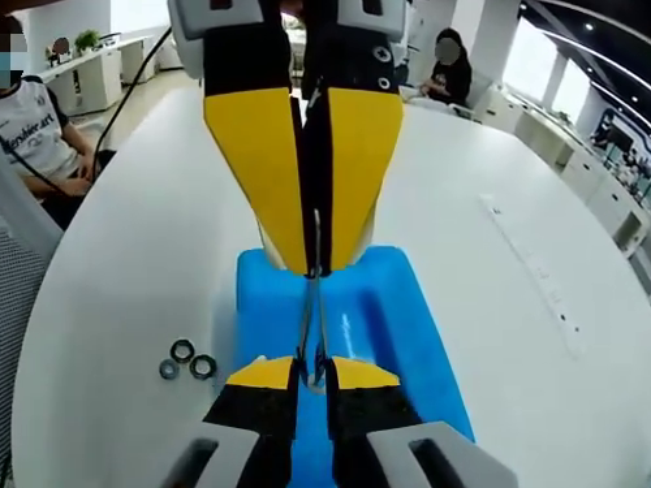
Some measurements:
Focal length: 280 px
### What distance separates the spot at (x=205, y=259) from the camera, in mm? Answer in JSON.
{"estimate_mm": 230}

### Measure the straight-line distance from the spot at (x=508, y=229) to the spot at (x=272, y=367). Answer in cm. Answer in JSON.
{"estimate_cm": 40.1}

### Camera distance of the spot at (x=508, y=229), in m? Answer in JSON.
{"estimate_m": 0.352}

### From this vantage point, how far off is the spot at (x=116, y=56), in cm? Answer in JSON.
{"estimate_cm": 191.8}

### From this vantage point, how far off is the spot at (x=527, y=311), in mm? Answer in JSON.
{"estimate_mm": 249}

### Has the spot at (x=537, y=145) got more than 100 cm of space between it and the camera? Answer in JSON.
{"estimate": true}

